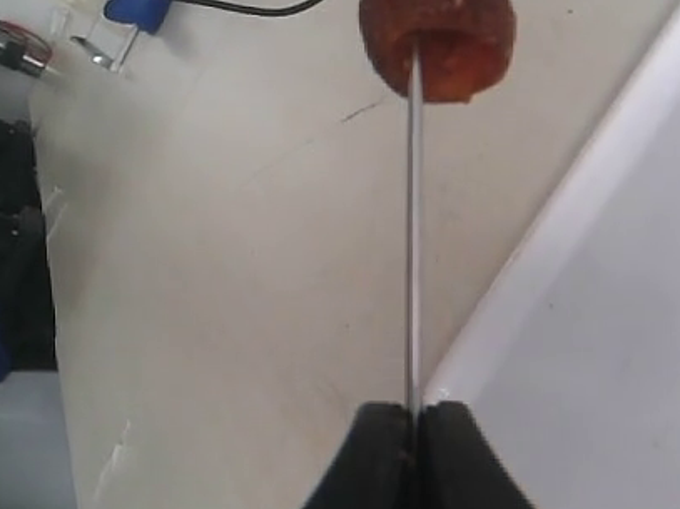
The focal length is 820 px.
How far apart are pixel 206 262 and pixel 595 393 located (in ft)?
1.288

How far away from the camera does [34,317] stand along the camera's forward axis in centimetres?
123.6

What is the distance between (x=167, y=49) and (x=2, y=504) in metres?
0.793

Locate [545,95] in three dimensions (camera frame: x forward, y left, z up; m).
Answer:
(0.346, -0.088, 0.068)

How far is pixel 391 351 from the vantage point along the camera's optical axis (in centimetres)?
36.9

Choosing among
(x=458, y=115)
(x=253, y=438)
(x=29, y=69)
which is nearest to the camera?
(x=458, y=115)

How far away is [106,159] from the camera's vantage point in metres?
1.019

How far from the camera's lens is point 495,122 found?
369mm

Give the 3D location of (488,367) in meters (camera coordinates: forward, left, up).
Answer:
(0.305, -0.056, -0.042)

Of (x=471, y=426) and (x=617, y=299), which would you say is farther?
(x=617, y=299)

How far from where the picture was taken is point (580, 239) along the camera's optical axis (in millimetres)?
291

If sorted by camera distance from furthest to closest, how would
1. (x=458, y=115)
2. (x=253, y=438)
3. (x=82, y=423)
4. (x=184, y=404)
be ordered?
(x=82, y=423)
(x=184, y=404)
(x=253, y=438)
(x=458, y=115)

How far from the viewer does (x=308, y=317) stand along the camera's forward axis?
0.445 meters

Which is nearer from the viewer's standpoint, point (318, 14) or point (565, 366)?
point (565, 366)

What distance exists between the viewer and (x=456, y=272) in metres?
0.351

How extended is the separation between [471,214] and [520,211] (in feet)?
0.103

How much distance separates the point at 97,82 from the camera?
4.197 feet

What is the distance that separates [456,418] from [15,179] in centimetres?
152.6

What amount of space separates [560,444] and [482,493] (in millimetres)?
188

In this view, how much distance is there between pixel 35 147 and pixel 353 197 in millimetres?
1219

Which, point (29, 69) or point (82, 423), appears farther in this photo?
point (29, 69)

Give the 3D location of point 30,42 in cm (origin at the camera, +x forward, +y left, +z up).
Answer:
(201.4, 72.5, 50.2)

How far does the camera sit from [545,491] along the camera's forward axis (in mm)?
263
